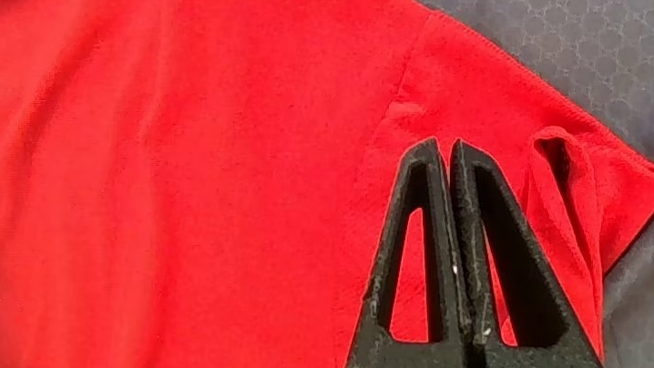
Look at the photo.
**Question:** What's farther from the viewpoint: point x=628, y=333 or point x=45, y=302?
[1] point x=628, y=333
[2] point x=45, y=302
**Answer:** [2]

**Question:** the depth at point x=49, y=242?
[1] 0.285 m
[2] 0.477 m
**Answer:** [1]

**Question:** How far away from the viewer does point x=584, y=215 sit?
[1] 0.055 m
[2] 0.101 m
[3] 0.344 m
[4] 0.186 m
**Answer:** [4]

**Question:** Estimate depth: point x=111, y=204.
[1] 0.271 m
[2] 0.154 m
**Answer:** [1]

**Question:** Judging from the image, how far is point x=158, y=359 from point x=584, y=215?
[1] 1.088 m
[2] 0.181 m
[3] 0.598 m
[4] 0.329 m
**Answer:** [2]

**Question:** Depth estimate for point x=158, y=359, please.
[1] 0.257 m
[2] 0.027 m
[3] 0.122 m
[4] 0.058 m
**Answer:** [1]

